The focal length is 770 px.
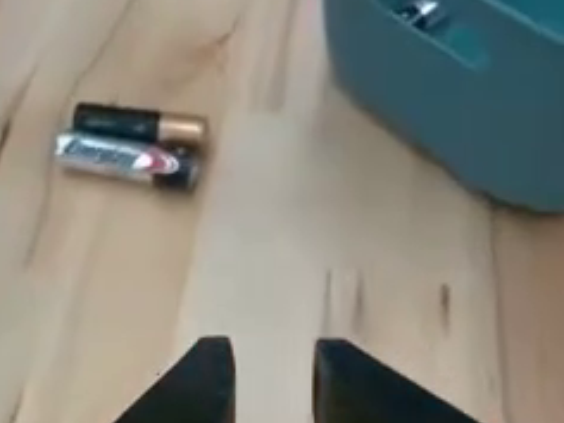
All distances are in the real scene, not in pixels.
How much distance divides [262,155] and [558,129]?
100 mm

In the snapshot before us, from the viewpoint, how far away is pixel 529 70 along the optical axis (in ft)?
0.71

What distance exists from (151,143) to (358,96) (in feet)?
0.26

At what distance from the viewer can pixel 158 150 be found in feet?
0.86

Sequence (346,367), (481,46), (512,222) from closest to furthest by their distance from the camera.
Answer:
1. (346,367)
2. (481,46)
3. (512,222)

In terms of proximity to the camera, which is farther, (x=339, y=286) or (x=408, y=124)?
(x=408, y=124)

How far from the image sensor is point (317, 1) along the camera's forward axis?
340mm

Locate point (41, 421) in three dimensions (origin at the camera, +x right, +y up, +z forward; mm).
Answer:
(-68, -59, 208)

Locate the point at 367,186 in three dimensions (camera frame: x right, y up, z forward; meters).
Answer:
(0.029, 0.008, 0.273)

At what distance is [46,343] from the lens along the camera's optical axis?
0.22 meters

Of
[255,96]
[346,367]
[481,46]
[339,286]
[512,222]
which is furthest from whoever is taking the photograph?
[255,96]

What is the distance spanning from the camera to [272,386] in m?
0.22

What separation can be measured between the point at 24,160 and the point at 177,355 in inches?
3.86

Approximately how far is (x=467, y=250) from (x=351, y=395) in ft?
0.59

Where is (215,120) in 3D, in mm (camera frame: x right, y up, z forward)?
(-26, 34, 290)

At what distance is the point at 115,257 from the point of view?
0.807ft

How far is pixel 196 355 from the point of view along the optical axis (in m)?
0.10

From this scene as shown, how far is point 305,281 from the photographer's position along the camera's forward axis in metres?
0.25

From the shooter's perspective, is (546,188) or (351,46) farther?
(351,46)

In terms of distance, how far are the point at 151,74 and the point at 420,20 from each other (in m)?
0.11

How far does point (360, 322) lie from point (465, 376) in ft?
0.11

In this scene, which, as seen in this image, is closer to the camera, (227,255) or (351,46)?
(227,255)

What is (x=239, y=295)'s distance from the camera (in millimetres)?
240
